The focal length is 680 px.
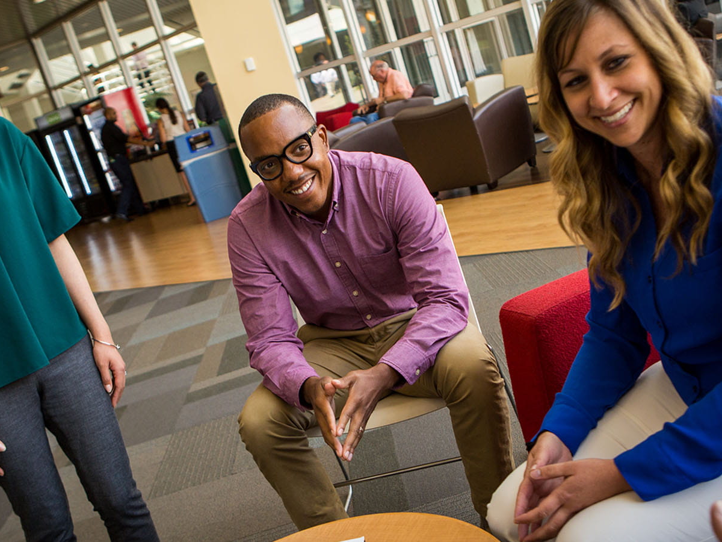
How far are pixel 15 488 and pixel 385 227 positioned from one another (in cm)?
112

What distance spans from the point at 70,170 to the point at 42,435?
13.3 m

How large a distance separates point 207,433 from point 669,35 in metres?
2.55

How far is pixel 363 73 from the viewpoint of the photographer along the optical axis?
31.3 feet

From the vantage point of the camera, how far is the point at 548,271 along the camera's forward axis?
369 centimetres

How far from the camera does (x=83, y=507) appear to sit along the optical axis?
2760 millimetres

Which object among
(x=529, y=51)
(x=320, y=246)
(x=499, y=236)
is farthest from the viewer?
(x=529, y=51)

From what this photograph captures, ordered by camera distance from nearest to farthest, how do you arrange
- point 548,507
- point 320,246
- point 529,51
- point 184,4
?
point 548,507
point 320,246
point 529,51
point 184,4

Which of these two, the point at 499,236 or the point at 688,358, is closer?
the point at 688,358

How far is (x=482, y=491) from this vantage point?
1731 mm

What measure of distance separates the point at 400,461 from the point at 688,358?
1410 mm

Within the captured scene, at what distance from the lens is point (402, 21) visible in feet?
29.7

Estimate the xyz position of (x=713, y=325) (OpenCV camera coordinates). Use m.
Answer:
(0.58, 0.09, 1.17)

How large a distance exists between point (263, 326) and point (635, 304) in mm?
980

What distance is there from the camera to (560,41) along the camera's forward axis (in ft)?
3.88

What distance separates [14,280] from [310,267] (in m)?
0.77

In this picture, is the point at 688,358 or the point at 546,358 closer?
the point at 688,358

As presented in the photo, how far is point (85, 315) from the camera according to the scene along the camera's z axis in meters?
1.69

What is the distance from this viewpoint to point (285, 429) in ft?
5.71

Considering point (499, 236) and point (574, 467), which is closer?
point (574, 467)

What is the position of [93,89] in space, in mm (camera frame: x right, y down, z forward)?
(-5542, -3762, 13850)

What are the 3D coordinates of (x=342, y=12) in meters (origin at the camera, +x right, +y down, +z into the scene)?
(-0.26, -3.52, 9.34)

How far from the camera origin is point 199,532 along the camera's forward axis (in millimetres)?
2331
